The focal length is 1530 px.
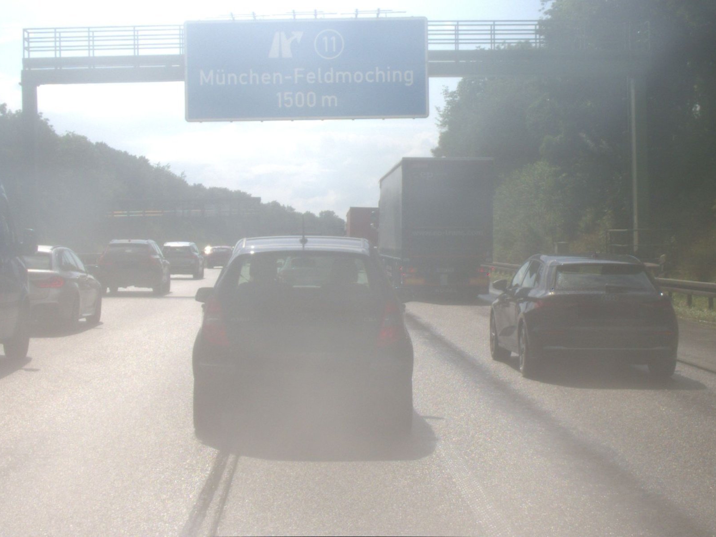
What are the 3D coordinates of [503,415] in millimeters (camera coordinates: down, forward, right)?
(1300, 13659, 1290)

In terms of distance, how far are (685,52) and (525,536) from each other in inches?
2075

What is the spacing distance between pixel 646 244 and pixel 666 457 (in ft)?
128

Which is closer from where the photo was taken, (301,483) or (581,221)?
(301,483)

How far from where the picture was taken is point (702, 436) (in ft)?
40.1

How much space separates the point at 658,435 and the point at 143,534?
5.45 metres

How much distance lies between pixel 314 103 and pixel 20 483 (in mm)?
41104

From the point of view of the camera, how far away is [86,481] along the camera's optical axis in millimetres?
9636

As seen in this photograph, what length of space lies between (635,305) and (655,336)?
405 millimetres

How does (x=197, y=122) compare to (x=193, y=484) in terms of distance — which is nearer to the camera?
(x=193, y=484)

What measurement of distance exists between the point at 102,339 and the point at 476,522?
15.9 meters

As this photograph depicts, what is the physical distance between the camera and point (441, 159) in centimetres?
4277

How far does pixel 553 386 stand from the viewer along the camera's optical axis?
1660 centimetres

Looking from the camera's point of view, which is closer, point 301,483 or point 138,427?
point 301,483

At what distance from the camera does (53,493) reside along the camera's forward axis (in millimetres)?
9269

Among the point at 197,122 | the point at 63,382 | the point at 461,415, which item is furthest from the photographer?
the point at 197,122

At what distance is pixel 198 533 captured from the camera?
26.8 feet

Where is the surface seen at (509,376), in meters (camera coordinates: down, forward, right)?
(1.24, 17.78, 1.75)

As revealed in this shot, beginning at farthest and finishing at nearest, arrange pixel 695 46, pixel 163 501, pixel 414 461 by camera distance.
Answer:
pixel 695 46
pixel 414 461
pixel 163 501

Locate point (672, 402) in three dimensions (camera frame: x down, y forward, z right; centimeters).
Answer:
(128, 1478, 302)

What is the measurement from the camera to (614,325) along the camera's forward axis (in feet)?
55.1

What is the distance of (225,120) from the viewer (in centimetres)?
5035

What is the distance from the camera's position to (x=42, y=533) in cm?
806
